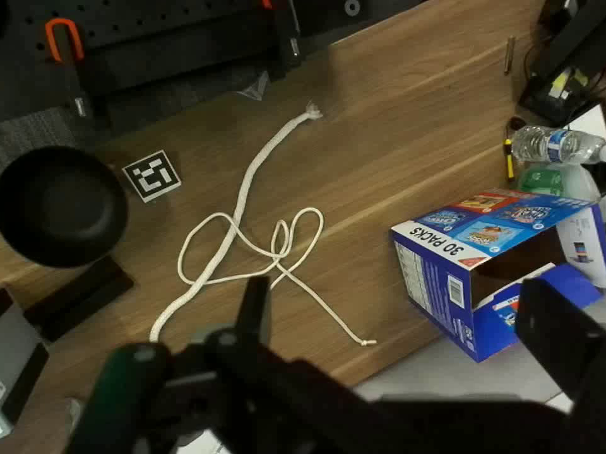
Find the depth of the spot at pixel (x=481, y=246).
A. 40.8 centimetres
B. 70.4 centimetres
B
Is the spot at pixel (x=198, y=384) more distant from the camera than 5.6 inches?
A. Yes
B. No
B
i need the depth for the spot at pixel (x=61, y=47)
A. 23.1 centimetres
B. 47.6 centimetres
B
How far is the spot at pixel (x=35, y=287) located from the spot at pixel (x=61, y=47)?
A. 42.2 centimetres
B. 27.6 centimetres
A
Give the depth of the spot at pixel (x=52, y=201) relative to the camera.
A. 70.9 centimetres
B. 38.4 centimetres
A
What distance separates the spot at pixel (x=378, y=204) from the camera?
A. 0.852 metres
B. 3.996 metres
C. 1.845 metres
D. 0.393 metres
A
